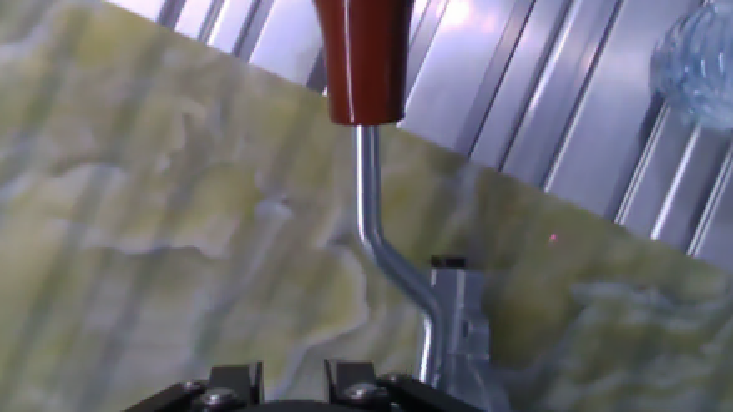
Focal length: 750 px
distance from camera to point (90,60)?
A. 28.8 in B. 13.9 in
B
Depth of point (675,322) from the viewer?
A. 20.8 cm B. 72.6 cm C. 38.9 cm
C
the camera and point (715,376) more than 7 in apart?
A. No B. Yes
B
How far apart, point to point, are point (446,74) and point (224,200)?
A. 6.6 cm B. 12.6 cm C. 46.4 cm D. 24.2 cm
B
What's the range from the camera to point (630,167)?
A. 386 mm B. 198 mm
A
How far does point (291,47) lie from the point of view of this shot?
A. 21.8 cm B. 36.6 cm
B
